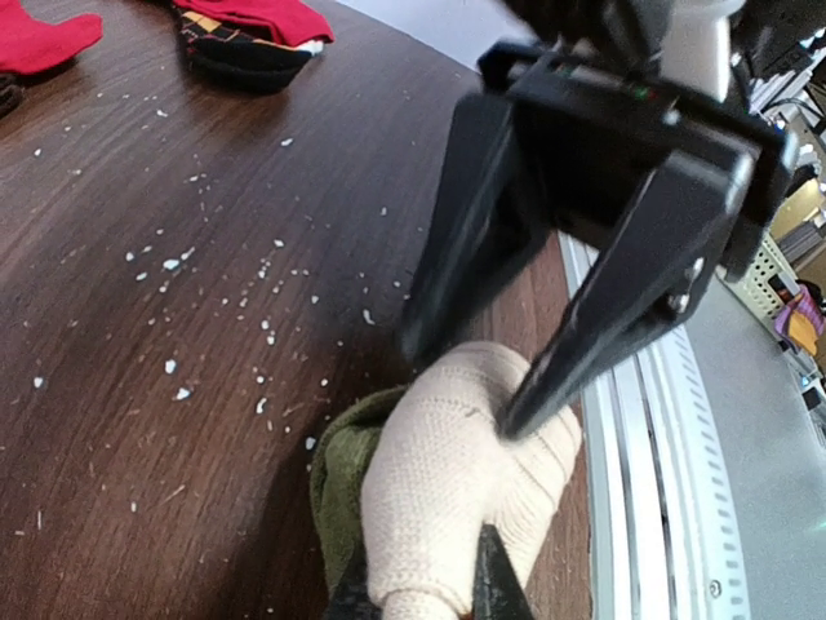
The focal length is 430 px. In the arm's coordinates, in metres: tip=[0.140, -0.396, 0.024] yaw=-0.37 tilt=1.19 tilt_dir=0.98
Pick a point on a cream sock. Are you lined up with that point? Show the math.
Cream sock: pixel (452, 478)
Where the gripper would land, going straight down: (428, 544)
Error right in the image: about -0.005 m, ignoring height (the point only appears right of the landing spot because of the viewpoint)
Error up in the image: about 0.010 m
Image right, in the arm's axes = (cos(yaw), sin(yaw)) = (cos(-0.37), sin(-0.37)) = (0.932, -0.362)
Image up, in the arm's axes = (-sin(yaw), cos(yaw)) = (0.362, 0.932)
Move = error right * image right + error up * image up = -0.005 * (0.932, -0.362) + 0.010 * (0.362, 0.932) = (-0.001, 0.011) m
Goal = tip + move = (0.140, -0.396) + (-0.001, 0.011) = (0.139, -0.385) m
Length of the move = sqrt((-0.001)^2 + 0.011^2) = 0.011 m
Lined up (within 0.02 m)? 0.011 < 0.02, so yes
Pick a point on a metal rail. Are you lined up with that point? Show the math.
Metal rail: pixel (652, 439)
Where the gripper would land, going straight down: (428, 544)
Error right in the image: about 0.153 m
Error up in the image: about 0.066 m
Image right, in the arm's axes = (cos(yaw), sin(yaw)) = (cos(-0.37), sin(-0.37)) = (0.932, -0.362)
Image up, in the arm's axes = (-sin(yaw), cos(yaw)) = (0.362, 0.932)
Move = error right * image right + error up * image up = 0.153 * (0.932, -0.362) + 0.066 * (0.362, 0.932) = (0.166, 0.006) m
Goal = tip + move = (0.140, -0.396) + (0.166, 0.006) = (0.306, -0.390) m
Length of the move = sqrt(0.166^2 + 0.006^2) = 0.166 m
Lined up (within 0.02 m)? 0.166 >= 0.02, so no
